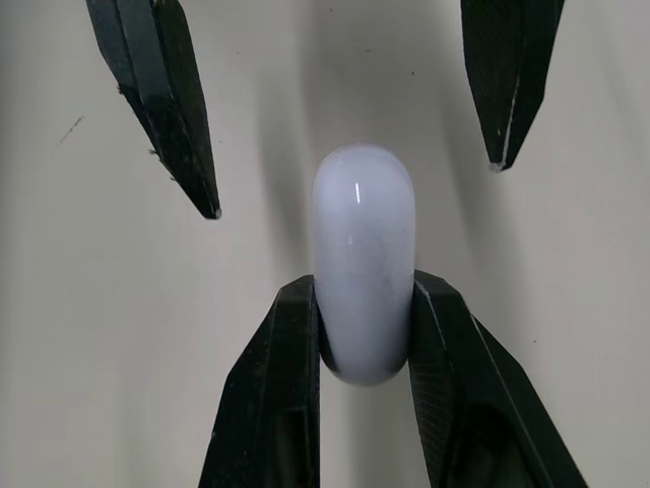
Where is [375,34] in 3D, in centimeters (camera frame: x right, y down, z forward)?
(2.3, -9.8, 18.3)

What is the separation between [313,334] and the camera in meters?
0.07

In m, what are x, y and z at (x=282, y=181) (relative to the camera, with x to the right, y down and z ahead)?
(-0.019, -0.028, 0.174)

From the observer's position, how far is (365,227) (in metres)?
0.07

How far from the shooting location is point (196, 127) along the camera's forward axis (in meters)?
0.09

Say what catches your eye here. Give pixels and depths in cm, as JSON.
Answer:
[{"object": "case", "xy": [363, 255], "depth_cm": 7.2}]

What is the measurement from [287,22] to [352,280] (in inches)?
6.34

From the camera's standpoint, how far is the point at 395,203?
0.07 metres

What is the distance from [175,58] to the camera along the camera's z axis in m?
0.08

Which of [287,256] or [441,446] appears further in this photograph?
[287,256]

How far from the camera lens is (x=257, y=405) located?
0.06m

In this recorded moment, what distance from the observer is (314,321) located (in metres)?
0.07

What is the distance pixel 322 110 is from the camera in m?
0.18

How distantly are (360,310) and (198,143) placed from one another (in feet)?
0.17

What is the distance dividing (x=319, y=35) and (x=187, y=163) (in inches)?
5.21

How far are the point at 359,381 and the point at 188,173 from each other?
57mm

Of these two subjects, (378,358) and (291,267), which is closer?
(378,358)
